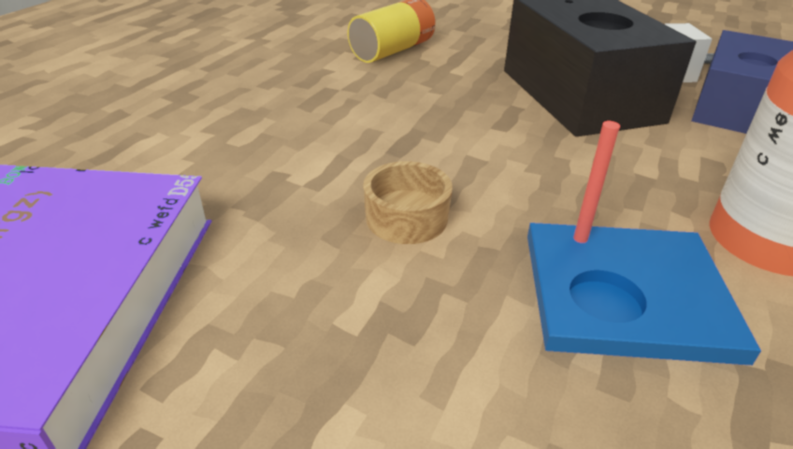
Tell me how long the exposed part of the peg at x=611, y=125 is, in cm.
5.4 cm.

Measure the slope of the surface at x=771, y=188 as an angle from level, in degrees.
90°.

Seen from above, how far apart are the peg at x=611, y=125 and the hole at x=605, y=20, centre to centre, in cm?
16.0 cm.

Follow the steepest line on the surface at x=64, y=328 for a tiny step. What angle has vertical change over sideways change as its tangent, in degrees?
0°.

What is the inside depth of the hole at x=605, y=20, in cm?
0.5 cm.

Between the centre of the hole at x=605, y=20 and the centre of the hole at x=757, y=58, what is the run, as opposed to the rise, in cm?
9.3 cm.

